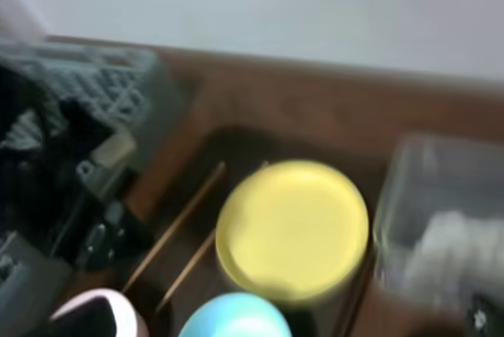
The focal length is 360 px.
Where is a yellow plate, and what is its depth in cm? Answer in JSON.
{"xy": [291, 236], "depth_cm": 43.7}
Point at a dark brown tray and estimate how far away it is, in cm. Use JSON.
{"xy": [240, 147], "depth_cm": 53.4}
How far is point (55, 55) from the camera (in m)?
0.65
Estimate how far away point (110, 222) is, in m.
0.31
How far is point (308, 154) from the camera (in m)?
0.50
